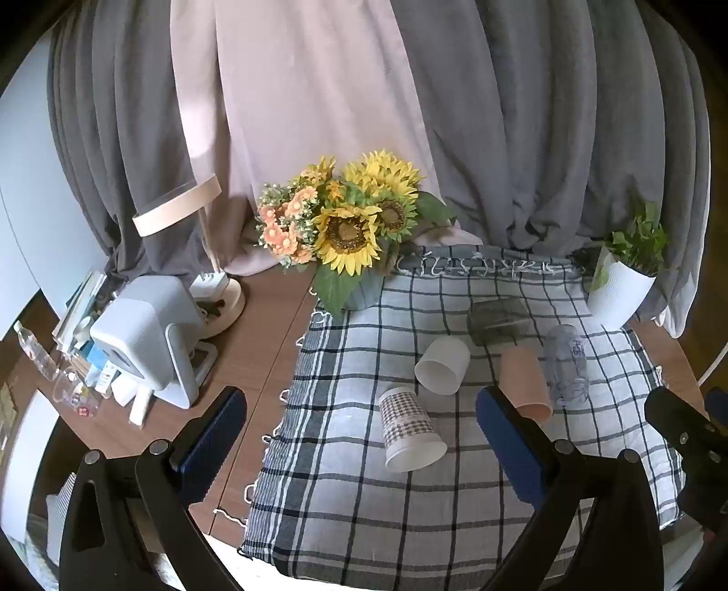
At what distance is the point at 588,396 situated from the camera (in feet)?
1.068

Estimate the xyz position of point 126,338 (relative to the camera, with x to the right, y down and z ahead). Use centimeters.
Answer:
(-30.8, 3.8, 27.1)

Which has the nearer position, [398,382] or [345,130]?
[398,382]

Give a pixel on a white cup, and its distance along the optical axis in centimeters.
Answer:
(442, 366), 34.7 centimeters

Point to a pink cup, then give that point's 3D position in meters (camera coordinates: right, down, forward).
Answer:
(528, 384), at (0.212, 0.096, 0.300)

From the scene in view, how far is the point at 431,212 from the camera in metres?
0.462

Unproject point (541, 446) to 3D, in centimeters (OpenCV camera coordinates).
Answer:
(5.5, 4.1, 6.4)

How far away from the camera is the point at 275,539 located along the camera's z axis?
24.0cm

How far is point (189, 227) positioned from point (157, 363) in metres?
0.523

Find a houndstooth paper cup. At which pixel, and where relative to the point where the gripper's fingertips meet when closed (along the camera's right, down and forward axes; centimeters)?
(410, 430), offset (5.4, 9.8, 15.2)

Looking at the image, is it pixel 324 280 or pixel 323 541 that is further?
pixel 324 280

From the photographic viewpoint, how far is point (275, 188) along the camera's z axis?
330 millimetres

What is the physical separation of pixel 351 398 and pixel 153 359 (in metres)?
0.294

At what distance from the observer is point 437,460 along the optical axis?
0.308 meters

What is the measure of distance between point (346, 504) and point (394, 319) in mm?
320

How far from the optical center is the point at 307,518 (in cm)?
26.4

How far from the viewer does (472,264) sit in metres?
0.577

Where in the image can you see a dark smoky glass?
(496, 318)

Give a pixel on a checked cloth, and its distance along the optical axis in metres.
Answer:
(355, 514), 0.266 metres

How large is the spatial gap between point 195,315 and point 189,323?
2.0cm

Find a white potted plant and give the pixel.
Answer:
(624,277)

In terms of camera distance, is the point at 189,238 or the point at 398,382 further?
the point at 189,238

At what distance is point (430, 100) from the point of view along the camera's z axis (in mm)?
415
